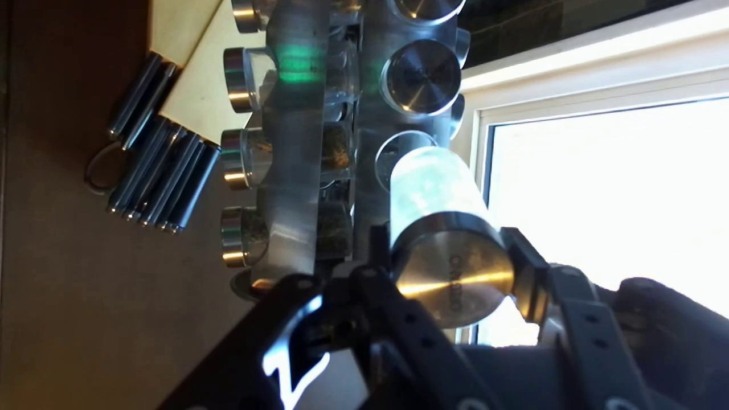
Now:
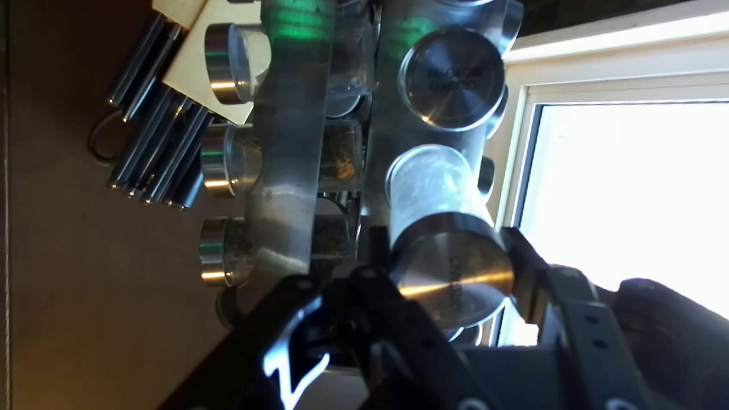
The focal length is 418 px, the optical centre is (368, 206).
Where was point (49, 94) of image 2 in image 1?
[46, 131]
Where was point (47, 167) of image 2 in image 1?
[42, 200]
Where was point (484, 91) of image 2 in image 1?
[446, 86]
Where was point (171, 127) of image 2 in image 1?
[166, 155]
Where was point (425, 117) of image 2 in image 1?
[405, 106]
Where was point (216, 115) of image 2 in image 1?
[207, 141]
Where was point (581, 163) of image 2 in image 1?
[532, 172]
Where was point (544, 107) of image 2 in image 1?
[496, 127]
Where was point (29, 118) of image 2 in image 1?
[26, 155]
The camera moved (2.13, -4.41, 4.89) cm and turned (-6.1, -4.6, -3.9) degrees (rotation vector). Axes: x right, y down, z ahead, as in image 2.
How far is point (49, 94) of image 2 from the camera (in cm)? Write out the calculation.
Match in image 1: (46, 131)
Lens distortion: small
Without the rotation = (46, 131) rotated by (6.1, 4.6, 3.9) degrees = (96, 69)
Disparity in x = 96 - 49 = 47 px
Pixels from centre = 96 - 368 = -272 px
Depth = (focal length × move right - pixels from centre × move ahead) / disparity = (418 × 2.13 - (-272) × 4.89) / 47 = (890.34 - (-1330.08)) / 47 = 2220.42 / 47 = 47.2 cm
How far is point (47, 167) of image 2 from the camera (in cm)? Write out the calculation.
Match in image 1: (42, 200)
Lens distortion: small
Without the rotation = (42, 200) rotated by (6.1, 4.6, 3.9) degrees = (93, 137)
Disparity in x = 93 - 47 = 46 px
Pixels from centre = 93 - 368 = -275 px
Depth = (focal length × move right - pixels from centre × move ahead) / disparity = (418 × 2.13 - (-275) × 4.89) / 46 = (890.34 - (-1344.75)) / 46 = 2235.09 / 46 = 48.6 cm
